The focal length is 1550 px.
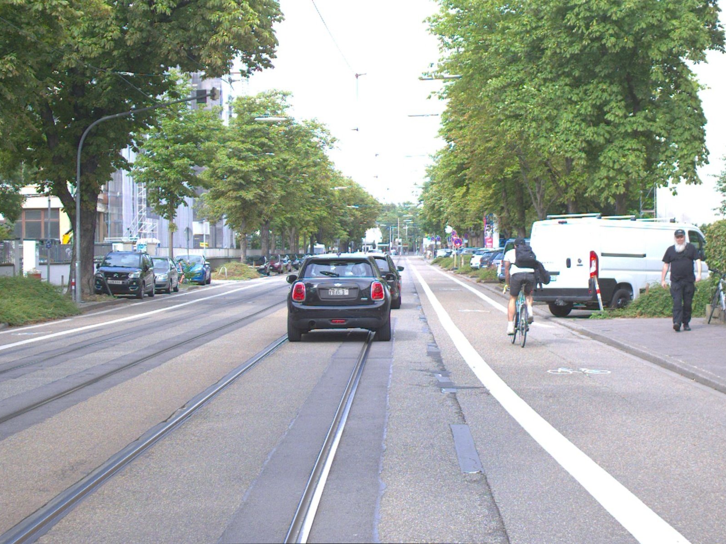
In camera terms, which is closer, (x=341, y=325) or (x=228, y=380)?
(x=228, y=380)

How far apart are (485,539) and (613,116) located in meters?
38.8

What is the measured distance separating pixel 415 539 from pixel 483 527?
1.51 feet

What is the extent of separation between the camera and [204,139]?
66.1 m

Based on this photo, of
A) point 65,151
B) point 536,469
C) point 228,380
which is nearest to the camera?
point 536,469

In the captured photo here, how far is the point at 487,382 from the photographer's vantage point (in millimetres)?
17969

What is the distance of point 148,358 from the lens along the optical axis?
2166 centimetres

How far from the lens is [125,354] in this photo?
22739 millimetres

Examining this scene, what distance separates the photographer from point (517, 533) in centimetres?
842

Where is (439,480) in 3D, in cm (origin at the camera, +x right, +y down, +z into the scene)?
(51, 137, 1031)

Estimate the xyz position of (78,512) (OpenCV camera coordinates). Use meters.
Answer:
(-1.71, 1.44, 9.30)

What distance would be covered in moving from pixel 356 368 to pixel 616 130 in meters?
26.2

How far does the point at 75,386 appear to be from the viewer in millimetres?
17556

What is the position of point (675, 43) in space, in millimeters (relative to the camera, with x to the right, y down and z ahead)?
(8711, -6344, 43475)

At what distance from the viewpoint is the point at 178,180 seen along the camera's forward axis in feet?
216

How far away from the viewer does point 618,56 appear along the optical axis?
156 ft

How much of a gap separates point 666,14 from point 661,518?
3606 cm

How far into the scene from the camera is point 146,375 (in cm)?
1906

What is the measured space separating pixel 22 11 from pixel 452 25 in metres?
27.5

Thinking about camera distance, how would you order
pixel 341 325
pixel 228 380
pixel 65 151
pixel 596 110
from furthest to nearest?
pixel 65 151 > pixel 596 110 > pixel 341 325 > pixel 228 380

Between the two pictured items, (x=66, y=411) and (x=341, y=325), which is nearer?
(x=66, y=411)

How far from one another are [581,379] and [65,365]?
22.7 ft

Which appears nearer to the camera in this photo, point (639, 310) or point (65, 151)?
point (639, 310)
